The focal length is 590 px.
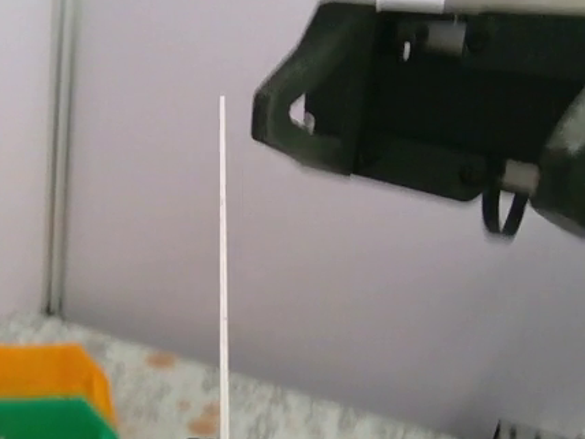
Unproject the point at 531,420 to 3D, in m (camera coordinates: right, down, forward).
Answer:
(0.315, 0.269, 0.818)

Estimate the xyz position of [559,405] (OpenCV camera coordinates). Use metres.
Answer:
(0.345, 0.244, 0.806)

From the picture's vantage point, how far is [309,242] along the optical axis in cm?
85.3

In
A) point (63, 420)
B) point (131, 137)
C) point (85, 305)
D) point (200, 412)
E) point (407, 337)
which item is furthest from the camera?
point (85, 305)

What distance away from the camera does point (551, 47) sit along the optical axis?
0.664 feet

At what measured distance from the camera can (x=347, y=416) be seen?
785 millimetres

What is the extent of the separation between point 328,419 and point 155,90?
1.732ft

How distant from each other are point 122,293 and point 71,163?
0.228 meters

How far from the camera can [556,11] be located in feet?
0.666

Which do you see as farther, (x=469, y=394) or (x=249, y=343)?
(x=249, y=343)

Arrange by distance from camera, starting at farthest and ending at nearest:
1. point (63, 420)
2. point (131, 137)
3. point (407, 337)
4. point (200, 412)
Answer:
point (131, 137), point (407, 337), point (200, 412), point (63, 420)

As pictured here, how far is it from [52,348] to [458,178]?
22.94 inches

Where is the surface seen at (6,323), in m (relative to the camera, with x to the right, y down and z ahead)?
(-0.448, 0.162, 0.867)

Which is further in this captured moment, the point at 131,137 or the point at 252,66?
the point at 131,137

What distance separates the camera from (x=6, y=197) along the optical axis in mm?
841

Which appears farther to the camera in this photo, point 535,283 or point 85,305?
point 85,305

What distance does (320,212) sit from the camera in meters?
0.844

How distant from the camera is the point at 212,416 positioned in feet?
2.374

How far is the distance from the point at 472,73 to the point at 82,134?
0.810 metres

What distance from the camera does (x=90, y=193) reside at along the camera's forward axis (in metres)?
0.935

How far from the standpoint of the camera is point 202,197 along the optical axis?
88.4cm

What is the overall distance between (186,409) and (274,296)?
224mm
